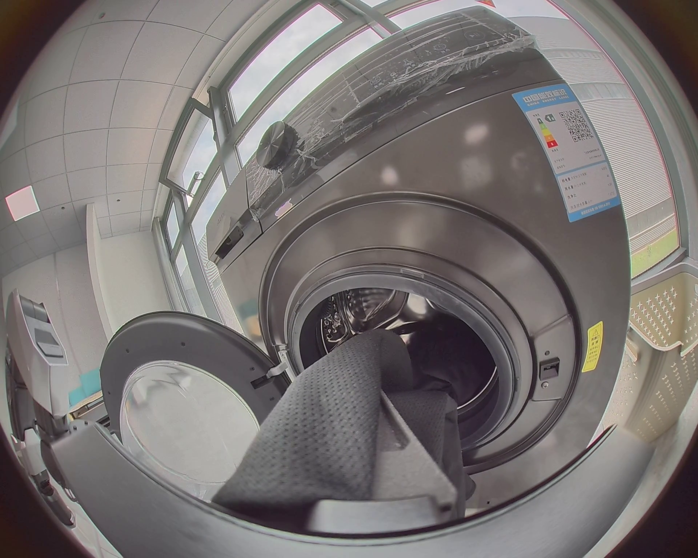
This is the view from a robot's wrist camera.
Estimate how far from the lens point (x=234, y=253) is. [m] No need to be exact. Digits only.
0.30
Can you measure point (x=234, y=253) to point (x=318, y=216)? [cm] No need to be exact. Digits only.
20
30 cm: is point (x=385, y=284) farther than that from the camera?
No
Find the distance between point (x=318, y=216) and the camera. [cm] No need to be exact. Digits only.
20
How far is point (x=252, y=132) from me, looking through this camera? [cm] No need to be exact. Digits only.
111
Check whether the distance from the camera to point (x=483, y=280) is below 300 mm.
Yes
